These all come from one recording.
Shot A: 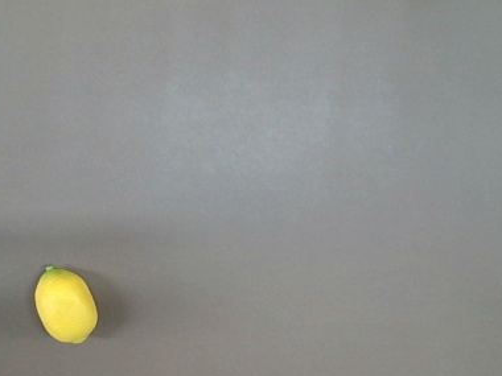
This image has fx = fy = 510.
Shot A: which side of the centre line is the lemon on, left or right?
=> Left.
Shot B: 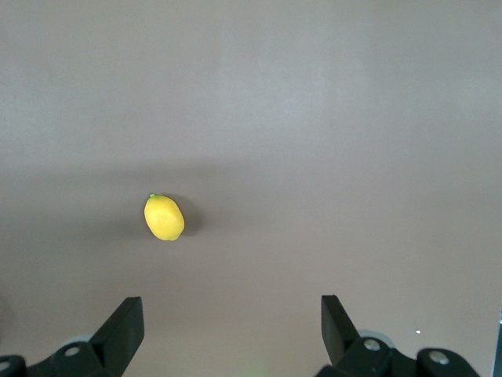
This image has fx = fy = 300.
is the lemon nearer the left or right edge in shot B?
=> Left.
